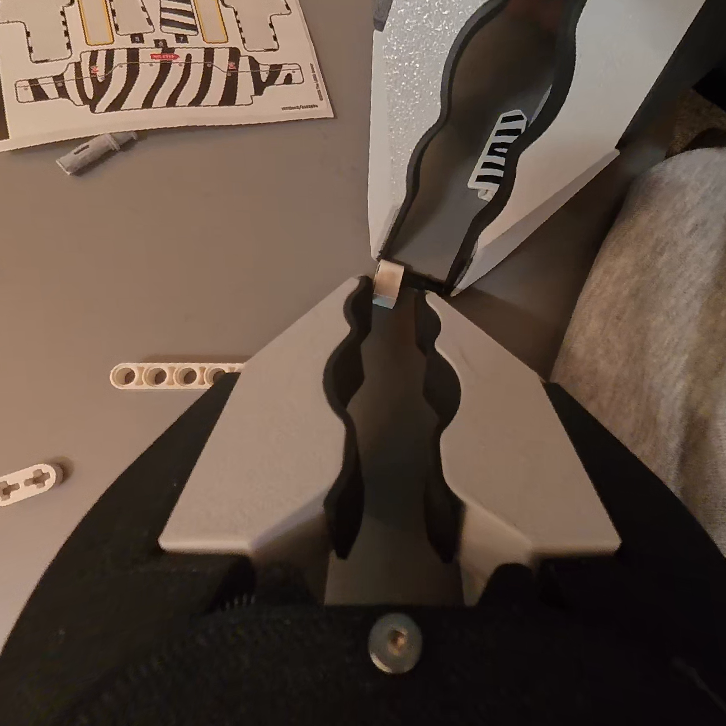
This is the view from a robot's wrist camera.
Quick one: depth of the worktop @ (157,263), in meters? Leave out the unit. 0.146
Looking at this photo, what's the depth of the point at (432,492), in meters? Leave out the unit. 0.141
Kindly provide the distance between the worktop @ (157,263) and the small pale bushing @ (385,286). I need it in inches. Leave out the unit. 2.8
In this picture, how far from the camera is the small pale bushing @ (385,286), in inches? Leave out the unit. 5.7
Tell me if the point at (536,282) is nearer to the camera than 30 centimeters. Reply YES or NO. YES.
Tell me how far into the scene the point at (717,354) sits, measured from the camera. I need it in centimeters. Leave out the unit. 13.1
